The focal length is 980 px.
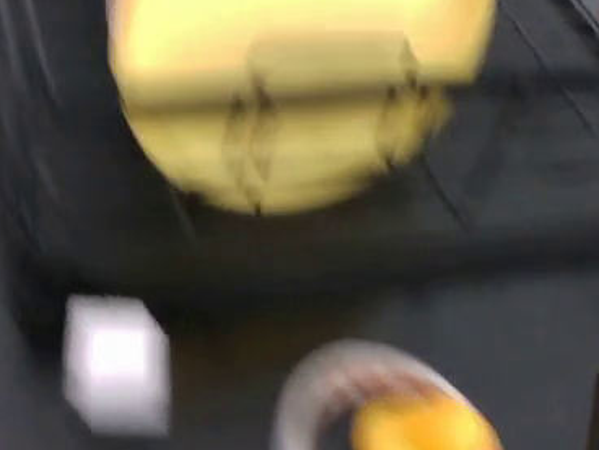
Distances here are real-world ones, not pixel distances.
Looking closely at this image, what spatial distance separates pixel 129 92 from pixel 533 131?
1.007ft

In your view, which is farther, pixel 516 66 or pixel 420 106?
pixel 516 66

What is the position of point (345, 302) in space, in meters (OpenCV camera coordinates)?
(0.025, 0.042, 0.529)

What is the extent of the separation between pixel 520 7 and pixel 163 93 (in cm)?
40.8

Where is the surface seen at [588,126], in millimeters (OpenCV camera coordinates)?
(201, -69, 678)

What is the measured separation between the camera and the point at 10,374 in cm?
46.4

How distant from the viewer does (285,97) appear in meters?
0.487

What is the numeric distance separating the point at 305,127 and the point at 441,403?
157 millimetres

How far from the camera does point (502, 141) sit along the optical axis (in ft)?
2.120

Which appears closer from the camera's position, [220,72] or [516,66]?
[220,72]

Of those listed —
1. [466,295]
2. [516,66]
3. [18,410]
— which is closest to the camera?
[18,410]

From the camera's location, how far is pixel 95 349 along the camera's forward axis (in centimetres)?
45.0

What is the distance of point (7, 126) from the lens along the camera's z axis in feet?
1.743

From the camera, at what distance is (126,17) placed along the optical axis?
457 mm

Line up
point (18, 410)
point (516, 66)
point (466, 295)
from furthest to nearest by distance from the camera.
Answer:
point (516, 66) > point (466, 295) > point (18, 410)

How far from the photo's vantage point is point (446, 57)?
53.8 centimetres

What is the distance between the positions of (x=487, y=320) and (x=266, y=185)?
14.3 centimetres

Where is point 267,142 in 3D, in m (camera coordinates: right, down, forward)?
(-0.017, -0.043, 0.514)

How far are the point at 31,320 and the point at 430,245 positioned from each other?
21.7 cm

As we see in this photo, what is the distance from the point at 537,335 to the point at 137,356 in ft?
0.731

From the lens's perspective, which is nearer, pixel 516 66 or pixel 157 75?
pixel 157 75

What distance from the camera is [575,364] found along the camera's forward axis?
1.740ft

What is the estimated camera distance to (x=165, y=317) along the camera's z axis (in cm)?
49.6
